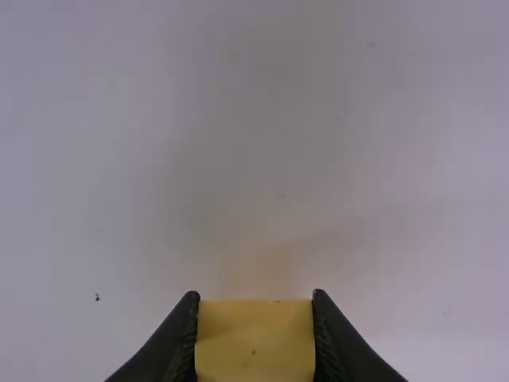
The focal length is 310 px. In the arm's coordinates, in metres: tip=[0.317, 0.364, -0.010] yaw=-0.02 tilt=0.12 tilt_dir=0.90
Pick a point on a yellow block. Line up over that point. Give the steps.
Yellow block: at (254, 342)
Spot straight below the gripper: (257, 309)
Offset right in the image ≈ -0.001 m
Offset up in the image ≈ 0.002 m
Image right, in the arm's axes = (cos(yaw), sin(yaw)) = (cos(-0.02), sin(-0.02)) = (1.000, -0.020)
Image up, in the arm's axes = (-sin(yaw), cos(yaw)) = (0.020, 1.000)
Move = offset right × image right + offset up × image up = -0.001 × (1.000, -0.020) + 0.002 × (0.020, 1.000) = (-0.001, 0.002) m
New position = tip + move = (0.317, 0.364) + (-0.001, 0.002) = (0.316, 0.366) m
Distance to move = √((-0.001)² + 0.002²) = 0.002 m
Lined up before moving (within 0.02 m)? 0.002 < 0.02, so yes
